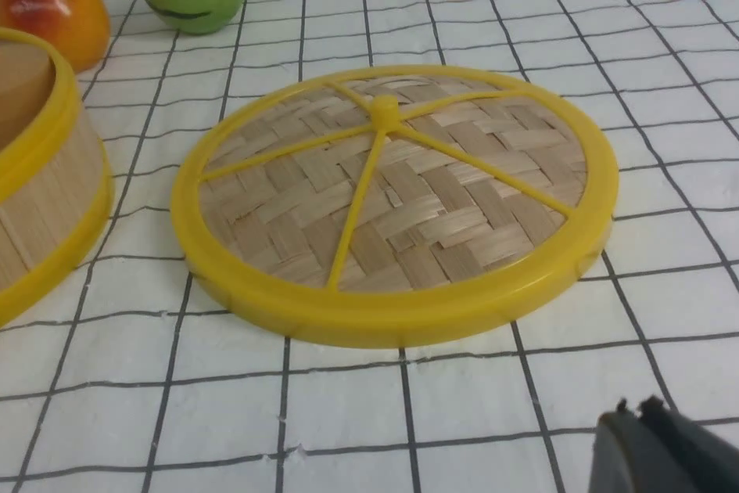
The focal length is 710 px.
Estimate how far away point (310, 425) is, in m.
0.272
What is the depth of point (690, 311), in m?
0.297
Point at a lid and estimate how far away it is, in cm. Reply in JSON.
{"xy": [349, 224], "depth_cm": 31.5}
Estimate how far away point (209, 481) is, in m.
0.258
